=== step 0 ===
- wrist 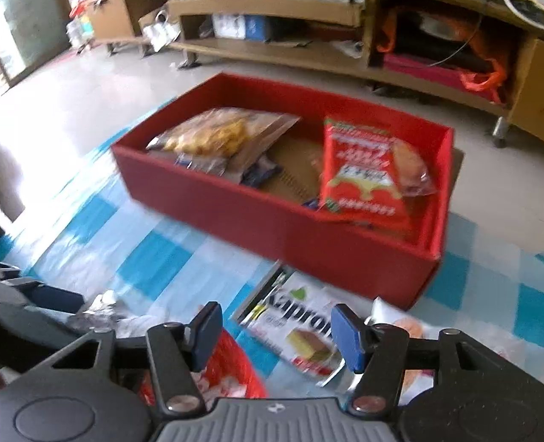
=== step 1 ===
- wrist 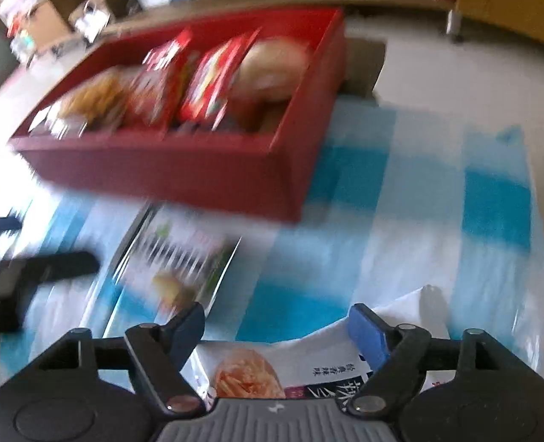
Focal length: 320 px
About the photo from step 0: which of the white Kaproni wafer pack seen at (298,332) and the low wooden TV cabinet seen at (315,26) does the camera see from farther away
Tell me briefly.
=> It's the low wooden TV cabinet.
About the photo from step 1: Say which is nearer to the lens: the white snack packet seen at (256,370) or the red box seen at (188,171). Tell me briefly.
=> It's the white snack packet.
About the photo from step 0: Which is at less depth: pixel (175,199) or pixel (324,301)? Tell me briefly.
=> Pixel (324,301) is closer.
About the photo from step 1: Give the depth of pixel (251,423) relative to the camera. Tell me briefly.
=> 5 cm.
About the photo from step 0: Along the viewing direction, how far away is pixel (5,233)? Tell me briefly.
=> Roughly 31 cm from the viewpoint.
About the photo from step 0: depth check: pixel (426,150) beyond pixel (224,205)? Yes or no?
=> yes
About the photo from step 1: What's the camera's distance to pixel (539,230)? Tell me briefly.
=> It's about 16 cm away.
